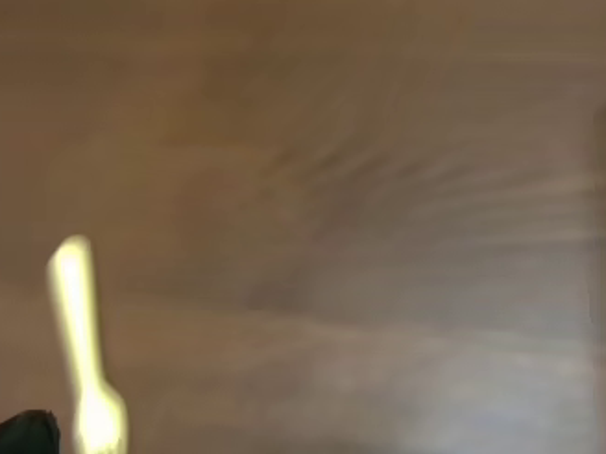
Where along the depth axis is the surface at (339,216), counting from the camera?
About 0.405 m.
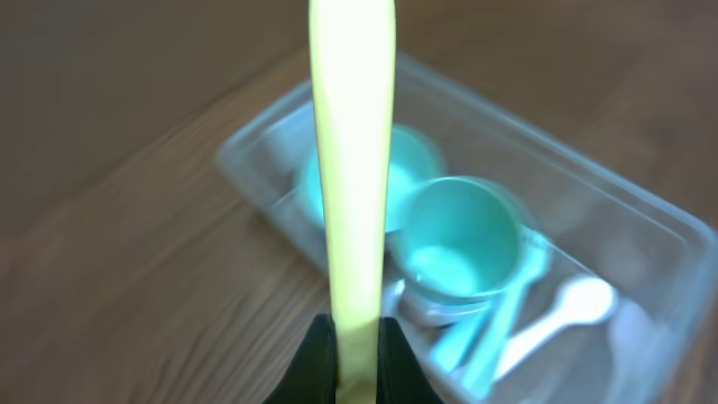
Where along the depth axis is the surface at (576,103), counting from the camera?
About 0.414 m.
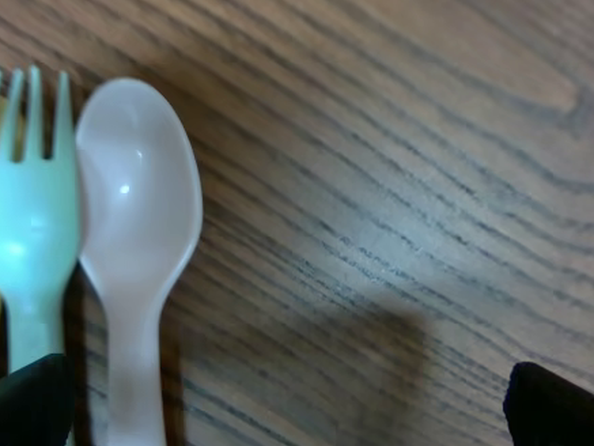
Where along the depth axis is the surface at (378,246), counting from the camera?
About 0.122 m.
